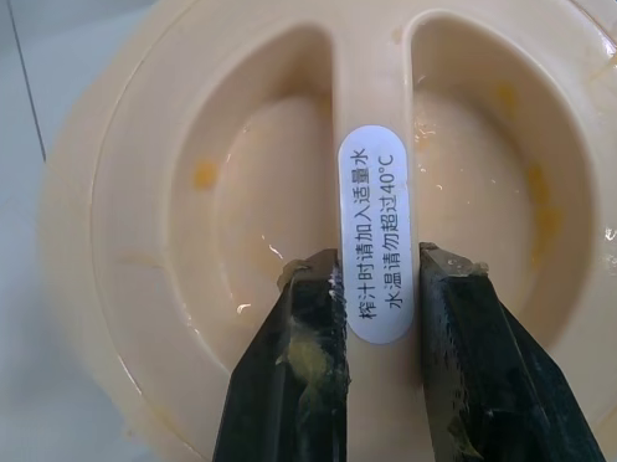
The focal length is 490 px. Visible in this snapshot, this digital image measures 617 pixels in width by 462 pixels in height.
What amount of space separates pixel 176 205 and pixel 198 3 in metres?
0.047

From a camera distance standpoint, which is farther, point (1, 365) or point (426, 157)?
point (1, 365)

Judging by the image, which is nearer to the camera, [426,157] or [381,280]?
[381,280]

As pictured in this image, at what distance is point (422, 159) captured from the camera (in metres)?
0.116

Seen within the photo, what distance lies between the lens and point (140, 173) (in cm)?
10.9

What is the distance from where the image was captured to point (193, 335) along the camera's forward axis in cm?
10.6

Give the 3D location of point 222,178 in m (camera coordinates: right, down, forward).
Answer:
(-0.021, -0.013, 0.121)

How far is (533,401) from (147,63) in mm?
102

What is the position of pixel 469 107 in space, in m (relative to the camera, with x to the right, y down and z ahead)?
(0.040, -0.031, 0.119)

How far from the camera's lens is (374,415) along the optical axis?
9.3cm

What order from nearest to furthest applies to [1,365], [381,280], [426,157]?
[381,280]
[426,157]
[1,365]

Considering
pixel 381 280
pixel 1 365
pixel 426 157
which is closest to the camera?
pixel 381 280

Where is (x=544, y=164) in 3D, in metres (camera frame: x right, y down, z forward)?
(0.054, -0.015, 0.111)

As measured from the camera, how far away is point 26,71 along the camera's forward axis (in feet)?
1.082

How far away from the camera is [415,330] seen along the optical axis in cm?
9.1

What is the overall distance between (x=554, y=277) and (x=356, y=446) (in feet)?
0.184

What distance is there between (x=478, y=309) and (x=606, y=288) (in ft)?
0.141

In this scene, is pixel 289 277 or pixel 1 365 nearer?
pixel 289 277

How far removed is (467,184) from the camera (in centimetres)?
11.5

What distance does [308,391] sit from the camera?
0.067 m

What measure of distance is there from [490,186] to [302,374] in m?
0.072

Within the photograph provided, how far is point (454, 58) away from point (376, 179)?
0.141 ft

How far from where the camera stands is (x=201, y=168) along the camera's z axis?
11.6 cm
